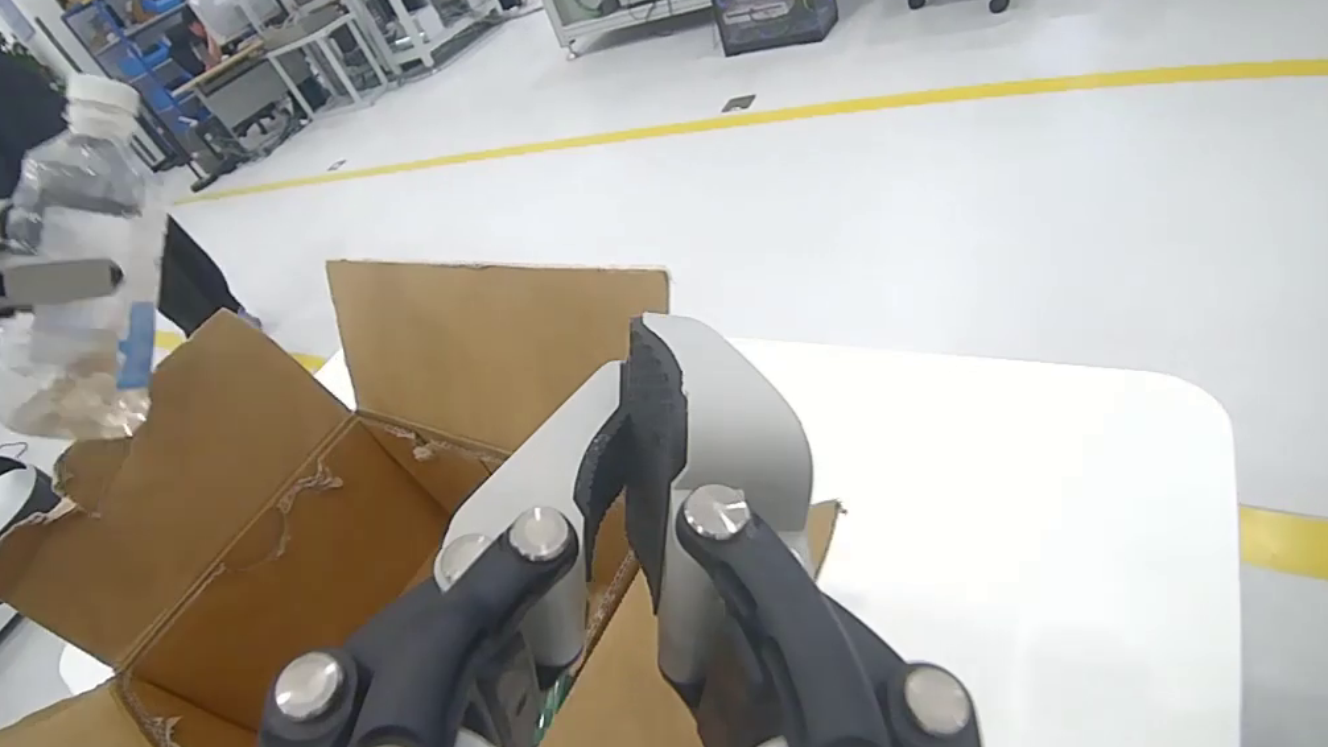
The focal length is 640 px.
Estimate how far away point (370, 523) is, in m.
0.531
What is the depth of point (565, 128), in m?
2.921
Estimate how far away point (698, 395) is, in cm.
10.6
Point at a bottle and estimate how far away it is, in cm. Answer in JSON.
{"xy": [70, 364], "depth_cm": 29.5}
